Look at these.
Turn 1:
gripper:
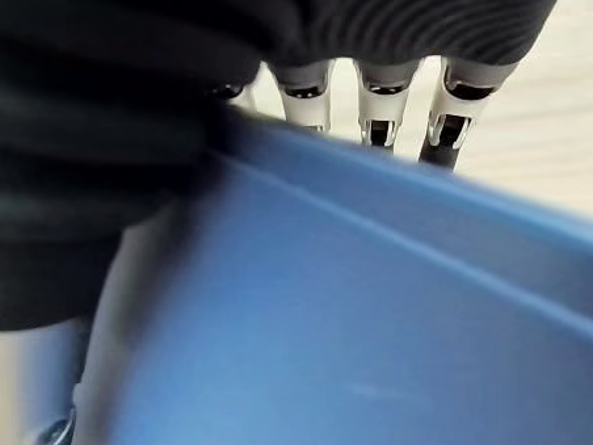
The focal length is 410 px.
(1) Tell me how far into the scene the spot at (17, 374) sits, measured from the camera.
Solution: 7.6 centimeters
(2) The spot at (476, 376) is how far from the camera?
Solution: 5.4 centimeters
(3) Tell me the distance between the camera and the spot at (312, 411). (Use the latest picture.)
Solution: 7.1 centimeters
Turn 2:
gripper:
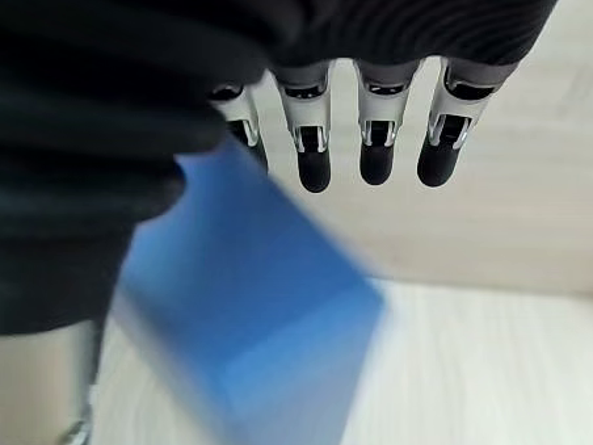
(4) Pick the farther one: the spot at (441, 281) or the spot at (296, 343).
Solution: the spot at (441, 281)
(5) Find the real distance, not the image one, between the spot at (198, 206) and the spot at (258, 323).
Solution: 3.2 centimeters
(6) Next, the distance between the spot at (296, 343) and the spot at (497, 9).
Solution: 7.0 centimeters
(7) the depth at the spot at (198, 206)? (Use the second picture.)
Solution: 9.3 centimeters
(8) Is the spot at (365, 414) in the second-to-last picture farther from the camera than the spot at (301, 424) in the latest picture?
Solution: no
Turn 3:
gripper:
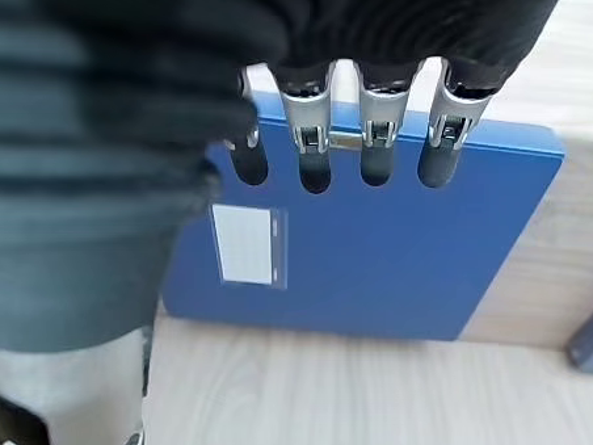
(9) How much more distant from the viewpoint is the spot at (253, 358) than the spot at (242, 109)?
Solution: 36.9 centimeters
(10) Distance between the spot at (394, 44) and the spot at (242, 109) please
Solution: 3.3 centimeters
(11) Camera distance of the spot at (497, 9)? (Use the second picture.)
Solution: 7.9 centimeters
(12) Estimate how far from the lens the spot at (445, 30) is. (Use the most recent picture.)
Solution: 7.6 centimeters
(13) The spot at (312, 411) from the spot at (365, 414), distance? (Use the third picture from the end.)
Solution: 1.0 centimeters
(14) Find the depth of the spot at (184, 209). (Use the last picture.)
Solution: 6.1 centimeters
